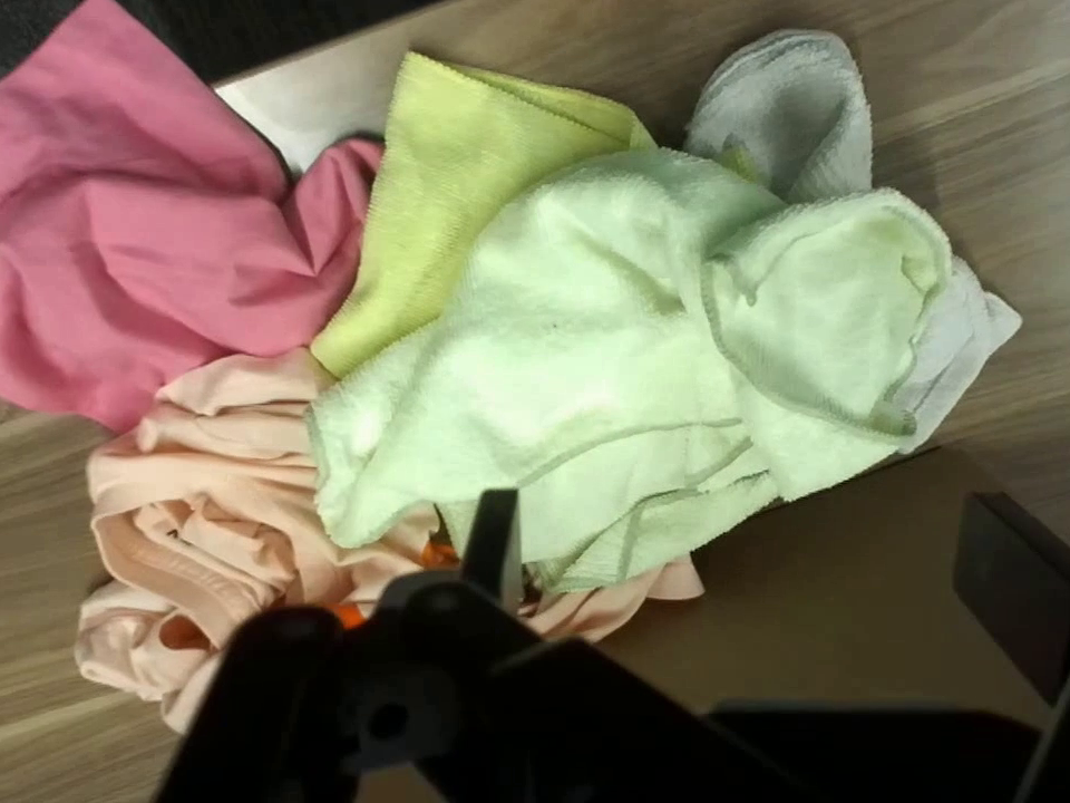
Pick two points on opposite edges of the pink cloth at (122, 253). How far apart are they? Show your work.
True span ~ 16.1 cm
Opposite edges: (38, 409), (210, 90)
Span in pixels = sqrt((210 - 38)**2 + (409 - 90)**2) = 362 px
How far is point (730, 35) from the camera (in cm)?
35.6
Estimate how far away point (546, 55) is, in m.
0.352
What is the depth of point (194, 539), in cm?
40.1
